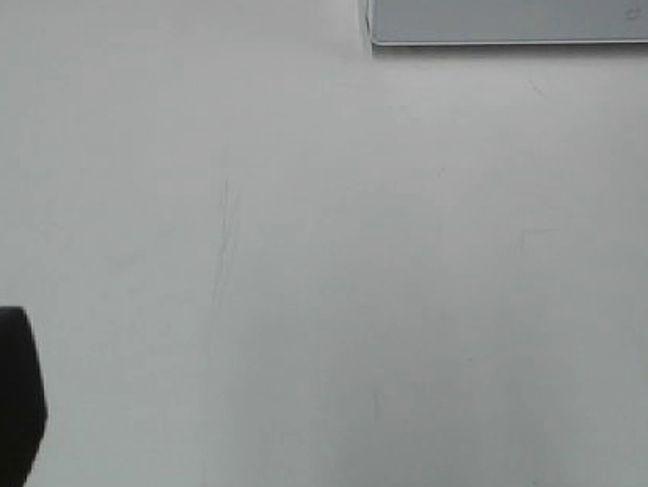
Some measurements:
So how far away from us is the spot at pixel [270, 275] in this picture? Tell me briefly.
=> The spot at pixel [270, 275] has a depth from the camera of 42.9 cm.
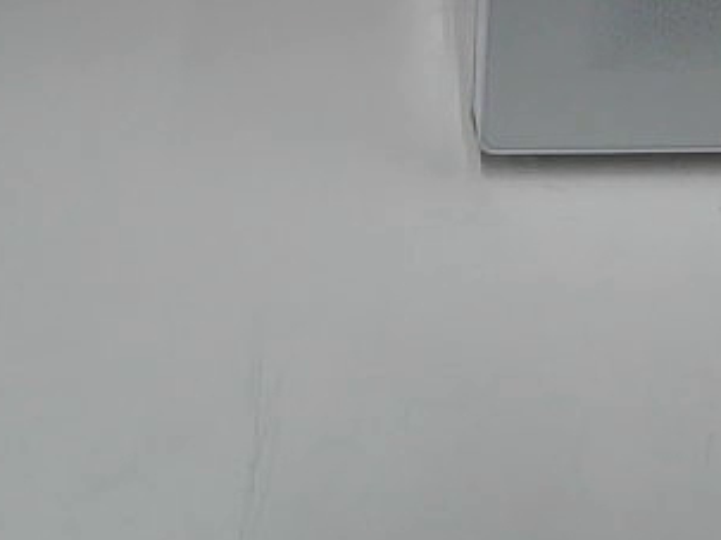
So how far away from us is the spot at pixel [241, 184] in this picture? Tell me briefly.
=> The spot at pixel [241, 184] has a depth from the camera of 54.9 cm.
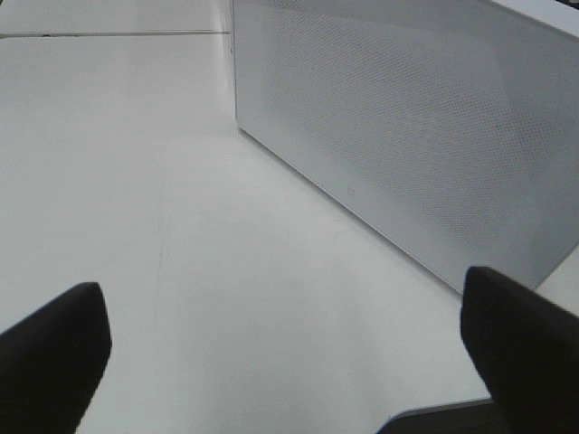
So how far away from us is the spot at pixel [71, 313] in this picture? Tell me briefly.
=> The spot at pixel [71, 313] has a depth from the camera of 10.2 cm.
